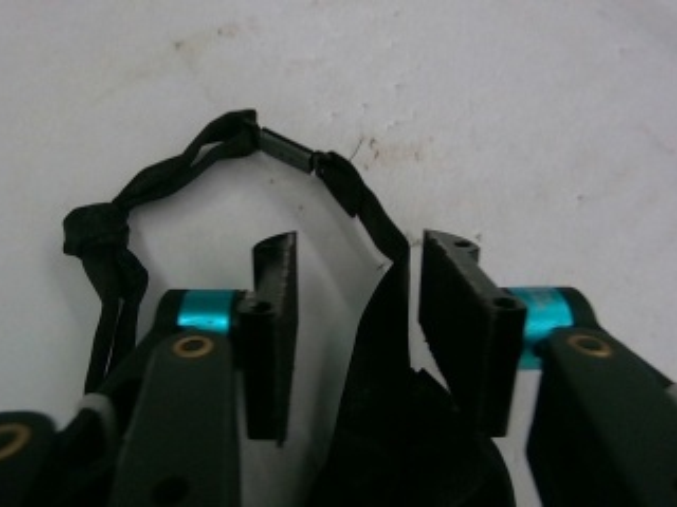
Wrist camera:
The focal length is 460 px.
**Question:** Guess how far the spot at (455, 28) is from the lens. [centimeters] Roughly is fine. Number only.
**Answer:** 17

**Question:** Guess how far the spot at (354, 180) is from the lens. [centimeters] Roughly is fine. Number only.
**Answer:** 13

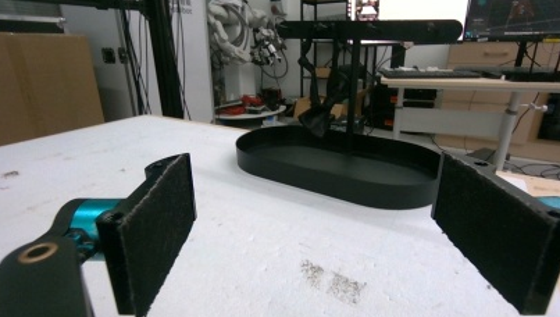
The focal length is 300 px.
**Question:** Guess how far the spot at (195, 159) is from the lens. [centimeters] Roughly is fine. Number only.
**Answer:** 47

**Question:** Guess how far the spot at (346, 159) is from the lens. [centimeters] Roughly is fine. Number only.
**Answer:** 45

